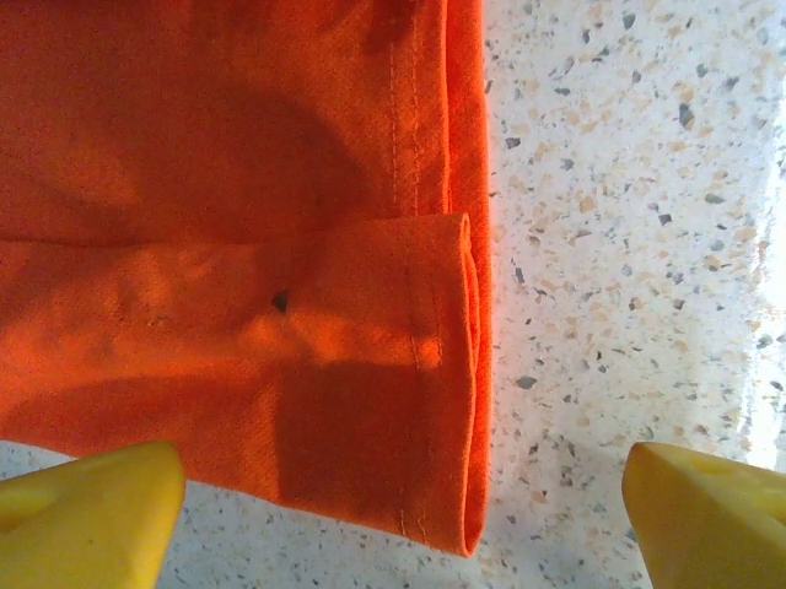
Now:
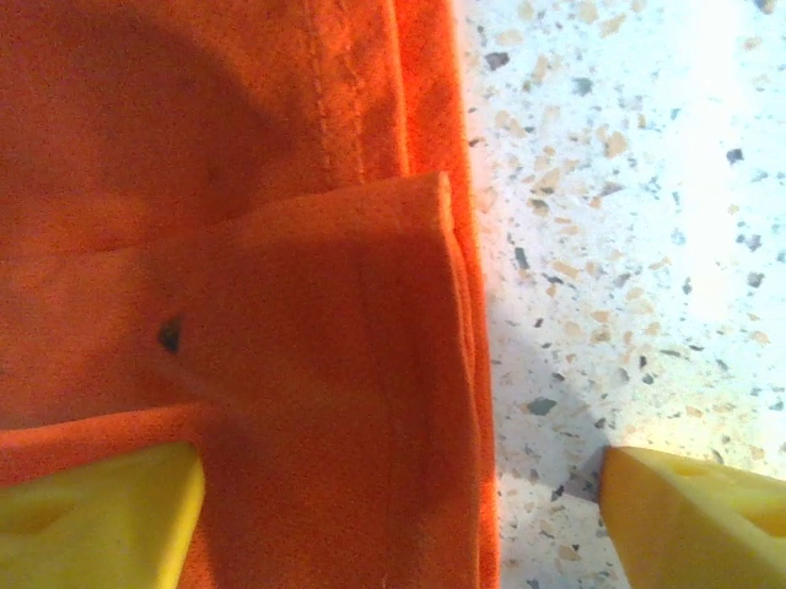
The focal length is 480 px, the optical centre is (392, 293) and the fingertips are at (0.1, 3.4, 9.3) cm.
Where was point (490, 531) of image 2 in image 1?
[481, 474]
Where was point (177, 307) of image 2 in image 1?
[286, 284]
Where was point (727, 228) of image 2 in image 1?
[660, 267]
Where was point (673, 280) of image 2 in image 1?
[622, 299]
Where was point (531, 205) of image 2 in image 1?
[528, 239]
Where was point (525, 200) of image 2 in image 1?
[524, 236]
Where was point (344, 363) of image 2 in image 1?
[390, 336]
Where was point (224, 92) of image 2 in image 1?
[331, 147]
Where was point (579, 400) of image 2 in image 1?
[553, 380]
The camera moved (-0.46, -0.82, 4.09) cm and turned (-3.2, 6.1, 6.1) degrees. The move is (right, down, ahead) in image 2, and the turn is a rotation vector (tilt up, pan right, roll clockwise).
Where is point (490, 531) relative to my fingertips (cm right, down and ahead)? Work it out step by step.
Same point in image 1: (481, 474)
Lens distortion: small
With the camera's turn undone = (481, 474) rotated by (3.2, -6.1, -6.1) degrees = (444, 434)
Parallax in y = 434 - 531 = -97 px
Pixels from centre = 434 - 293 = 141 px
Depth = (focal length * move down - pixels from centre * move ahead) / parallax = (480 * (-0.82) - 141 * 4.09) / (-97) = (-393.6 - 576.69) / (-97) = -970.29 / (-97) = 10.0 cm
Right of the camera = (x - centre x) * depth / focal length = (490 - 392) * 10.0 / 480 = 2.0 cm
Down from the camera = (y - centre y) * depth / focal length = (531 - 293) * 10.0 / 480 = 5.0 cm
Offset = (right, down, depth) - fingertips = (2.0, 5.0, 10.0) - (0.1, 3.4, 9.3) = (1.9, 1.6, 0.7) cm
Would closing now pinch that exact spot? maybe
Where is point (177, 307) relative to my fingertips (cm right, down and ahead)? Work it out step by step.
Same point in image 1: (286, 284)
Lens distortion: small
With the camera's turn undone = (286, 284) rotated by (3.2, -6.1, -6.1) degrees = (229, 271)
Parallax in x = 229 - 177 = 52 px
Pixels from centre = 229 - 392 = -163 px
Depth = (focal length * move right - pixels from centre * move ahead) / parallax = (480 * (-0.46) - (-163) * 4.09) / 52 = (-220.8 - (-666.67)) / 52 = 445.87 / 52 = 8.6 cm
Right of the camera = (x - centre x) * depth / focal length = (177 - 392) * 8.6 / 480 = -3.9 cm
Down from the camera = (y - centre y) * depth / focal length = (307 - 293) * 8.6 / 480 = 0.3 cm
Offset = (right, down, depth) - fingertips = (-3.9, 0.3, 8.6) - (0.1, 3.4, 9.3) = (-4.0, -3.1, -0.7) cm
Would closing now pinch that exact spot? no
